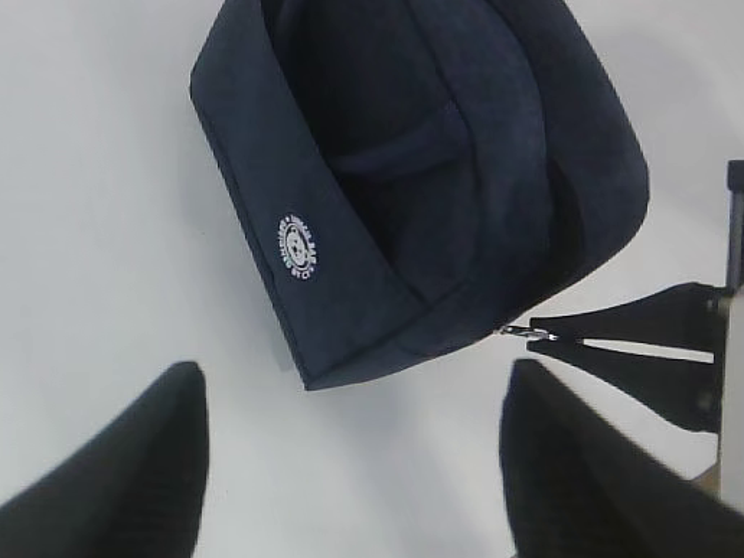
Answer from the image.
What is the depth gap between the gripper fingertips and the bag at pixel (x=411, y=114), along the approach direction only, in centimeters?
17.7 centimeters.
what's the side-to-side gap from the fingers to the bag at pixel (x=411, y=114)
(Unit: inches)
Just about 0.9 inches to the right.
